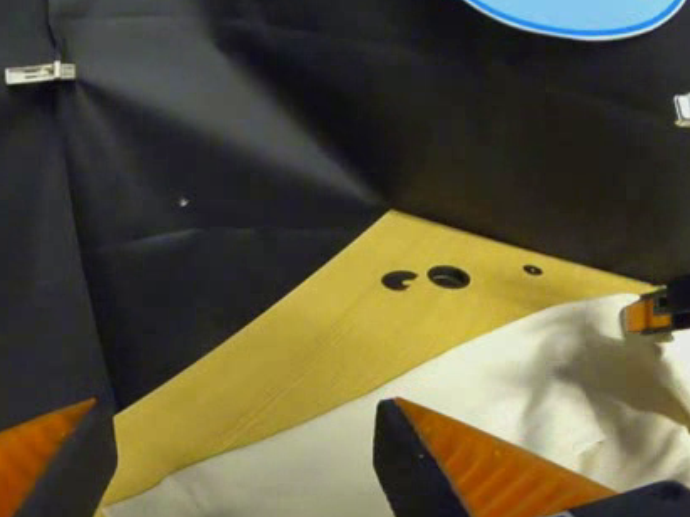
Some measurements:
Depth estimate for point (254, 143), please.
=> 69.1 centimeters
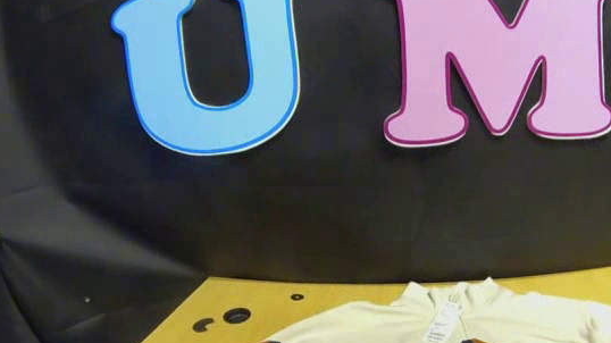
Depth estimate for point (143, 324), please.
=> 66.2 centimeters
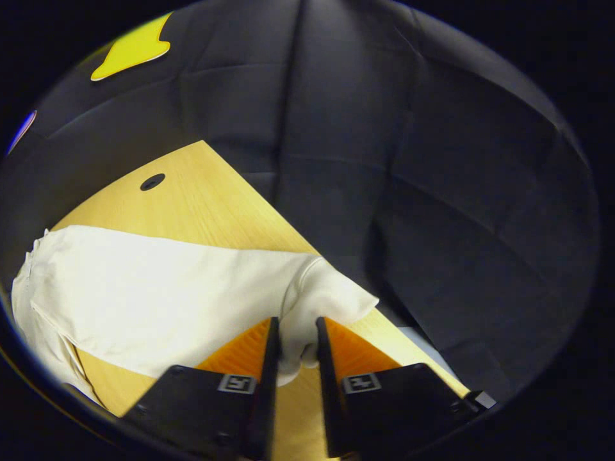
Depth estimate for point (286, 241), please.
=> 20.7 centimeters
